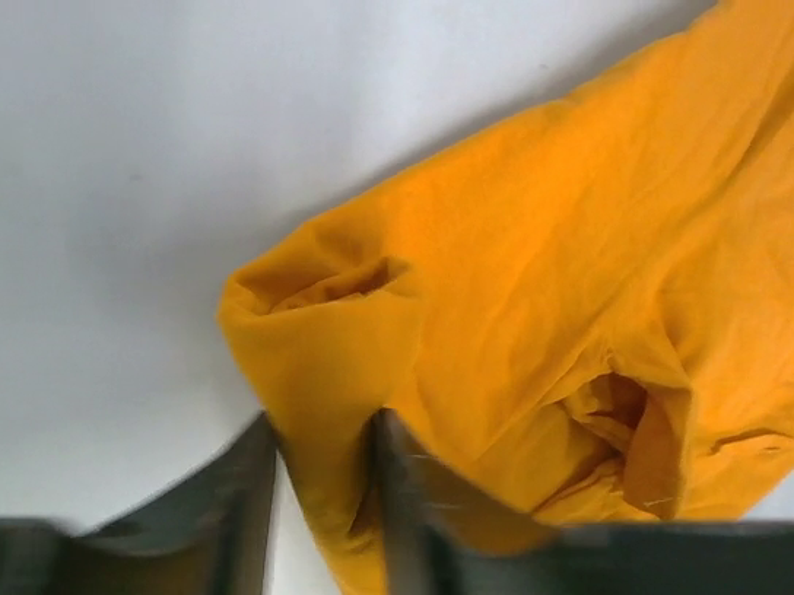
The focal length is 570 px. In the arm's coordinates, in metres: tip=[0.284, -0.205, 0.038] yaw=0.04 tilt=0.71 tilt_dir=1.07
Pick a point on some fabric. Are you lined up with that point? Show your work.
Fabric: at (327, 365)
Going straight down, the gripper lands at: (324, 422)
Gap right in the picture: about -0.003 m
Gap up in the picture: about 0.019 m
Picture right, in the arm's axes = (cos(yaw), sin(yaw)) = (cos(0.04), sin(0.04)) = (0.999, 0.040)
Picture up, in the arm's axes = (-sin(yaw), cos(yaw)) = (-0.040, 0.999)
Move = gap right * picture right + gap up * picture up = -0.003 * (0.999, 0.040) + 0.019 * (-0.040, 0.999) = (-0.004, 0.019) m
Target = tip + move = (0.284, -0.205) + (-0.004, 0.019) = (0.280, -0.186) m
Distance to move = sqrt((-0.004)^2 + 0.019^2) = 0.019 m
Lined up (within 0.02 m)? 0.019 < 0.02, so yes
